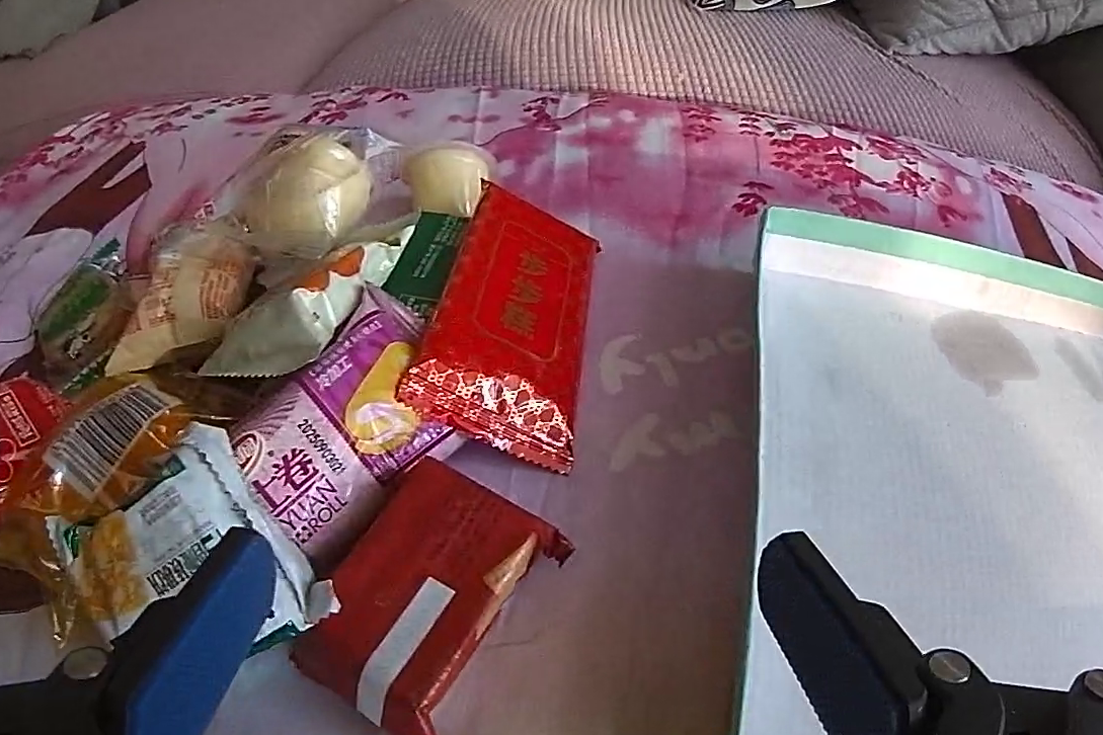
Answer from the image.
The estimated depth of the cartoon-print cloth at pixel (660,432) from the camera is 204 millimetres.
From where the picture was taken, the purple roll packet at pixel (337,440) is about 173 millimetres away.
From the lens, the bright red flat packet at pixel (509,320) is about 210 millimetres away.
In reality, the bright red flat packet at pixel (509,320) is 53 millimetres wide.
